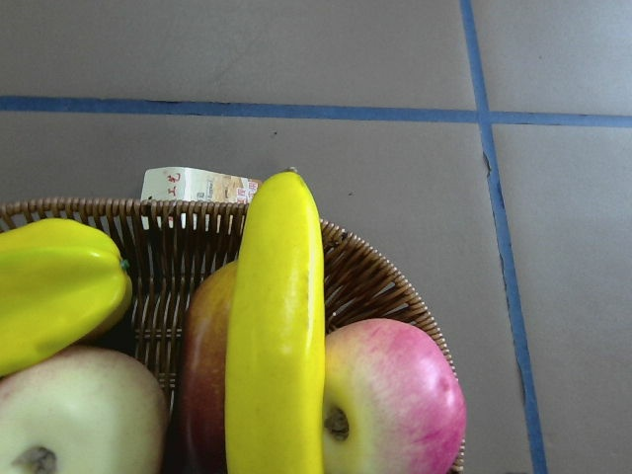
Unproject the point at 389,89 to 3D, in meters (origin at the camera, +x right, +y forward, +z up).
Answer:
(0.052, 0.329, 0.105)

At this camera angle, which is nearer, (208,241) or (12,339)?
(12,339)

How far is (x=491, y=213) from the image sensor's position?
1.066ft

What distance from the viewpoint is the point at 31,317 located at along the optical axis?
7.33 inches

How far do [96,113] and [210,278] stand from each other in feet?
0.457

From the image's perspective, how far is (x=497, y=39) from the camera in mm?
359

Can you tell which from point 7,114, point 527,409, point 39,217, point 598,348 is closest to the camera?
point 39,217

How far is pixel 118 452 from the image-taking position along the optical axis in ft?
0.579

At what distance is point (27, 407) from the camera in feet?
0.569

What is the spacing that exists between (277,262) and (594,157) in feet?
0.974

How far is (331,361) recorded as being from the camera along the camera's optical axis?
0.199 meters

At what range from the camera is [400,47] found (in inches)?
13.33

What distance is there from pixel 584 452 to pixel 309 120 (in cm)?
28.7

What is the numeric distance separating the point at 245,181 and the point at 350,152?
0.245 ft

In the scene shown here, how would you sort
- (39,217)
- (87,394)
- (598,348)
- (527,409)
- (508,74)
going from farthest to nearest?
(508,74) → (598,348) → (527,409) → (39,217) → (87,394)

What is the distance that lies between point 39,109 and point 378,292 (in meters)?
0.230

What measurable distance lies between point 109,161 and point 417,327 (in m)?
0.204

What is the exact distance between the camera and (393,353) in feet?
0.652

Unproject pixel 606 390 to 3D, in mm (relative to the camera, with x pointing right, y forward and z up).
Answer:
(200, 314, -107)

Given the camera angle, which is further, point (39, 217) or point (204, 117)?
point (204, 117)

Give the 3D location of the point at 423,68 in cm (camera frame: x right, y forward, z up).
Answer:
(7.9, 33.9, 12.4)

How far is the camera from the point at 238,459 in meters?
0.164

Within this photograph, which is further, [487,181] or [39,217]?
[487,181]
